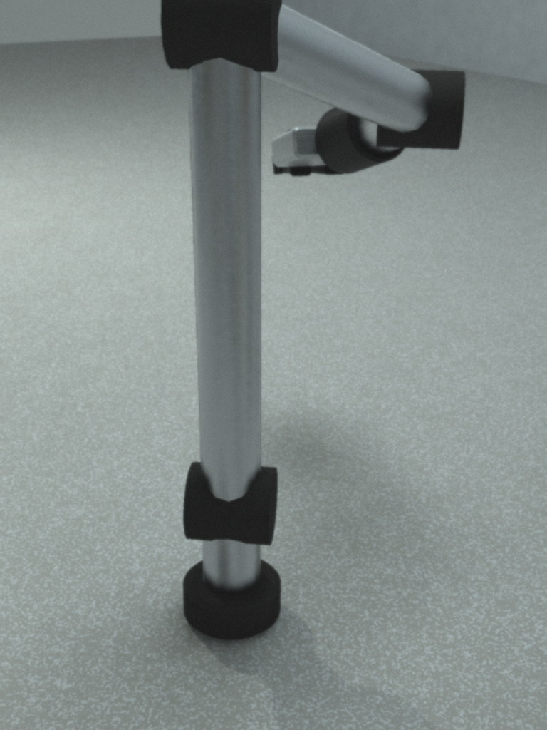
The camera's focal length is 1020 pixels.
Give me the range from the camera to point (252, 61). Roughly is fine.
657 mm.
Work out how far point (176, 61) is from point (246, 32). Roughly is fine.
It's about 53 mm.
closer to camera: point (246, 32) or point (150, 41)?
Point (246, 32) is nearer the lens.
